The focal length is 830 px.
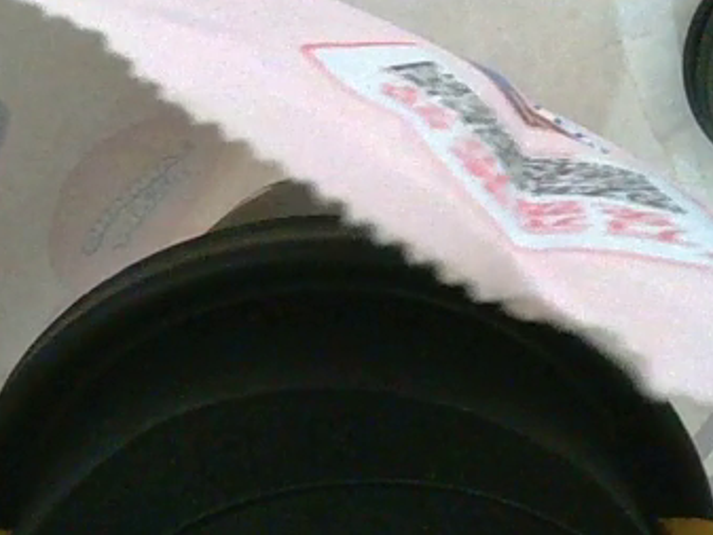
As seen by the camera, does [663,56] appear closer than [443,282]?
No

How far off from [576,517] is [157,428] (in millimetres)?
39

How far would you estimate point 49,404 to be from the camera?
8.7 centimetres

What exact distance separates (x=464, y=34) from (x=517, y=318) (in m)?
0.261

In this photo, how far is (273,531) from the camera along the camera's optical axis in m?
0.074

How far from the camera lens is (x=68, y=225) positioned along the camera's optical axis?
1.152 feet

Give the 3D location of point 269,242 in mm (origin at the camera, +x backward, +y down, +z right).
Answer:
(-84, -3, -9)

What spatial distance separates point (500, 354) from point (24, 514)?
0.166ft

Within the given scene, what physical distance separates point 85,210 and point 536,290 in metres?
0.297

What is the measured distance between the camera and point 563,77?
32.8cm

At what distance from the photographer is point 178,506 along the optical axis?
0.073 meters

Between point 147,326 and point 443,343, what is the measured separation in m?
0.030

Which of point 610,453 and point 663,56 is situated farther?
point 663,56

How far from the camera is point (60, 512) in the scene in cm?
7.3

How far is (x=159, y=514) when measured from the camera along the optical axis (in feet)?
0.241

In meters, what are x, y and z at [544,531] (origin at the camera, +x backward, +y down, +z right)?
(-0.076, 0.024, 0.017)

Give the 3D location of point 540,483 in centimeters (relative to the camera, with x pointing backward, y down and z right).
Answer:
(-7.6, 1.9, 1.7)

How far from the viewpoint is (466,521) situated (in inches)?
2.97

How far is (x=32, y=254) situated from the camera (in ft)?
1.160
